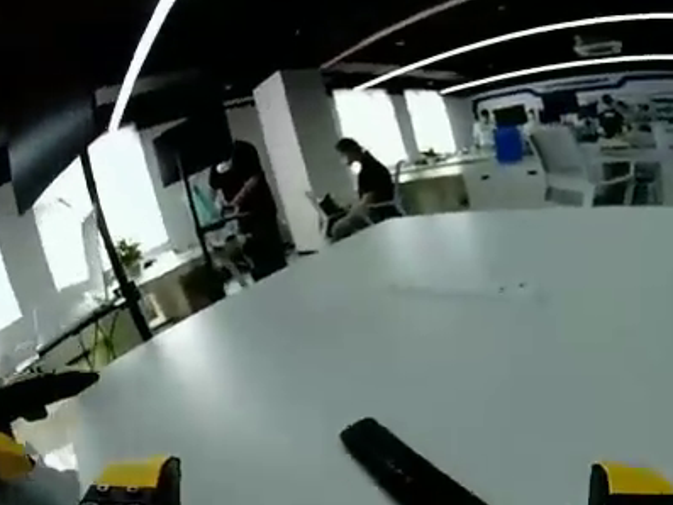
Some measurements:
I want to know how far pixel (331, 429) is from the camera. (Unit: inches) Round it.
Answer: 12 in
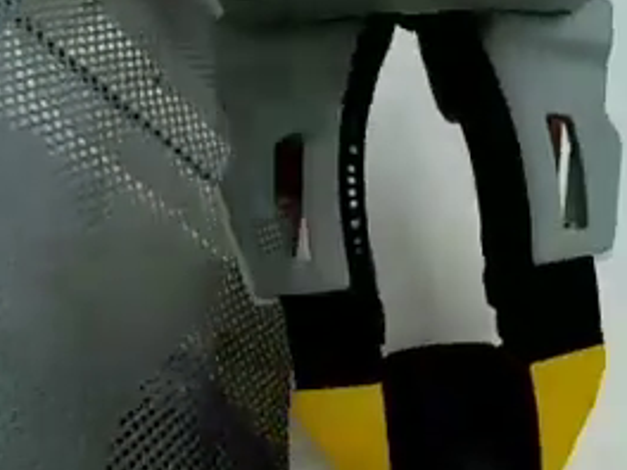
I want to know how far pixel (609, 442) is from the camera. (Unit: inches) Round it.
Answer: 5 in
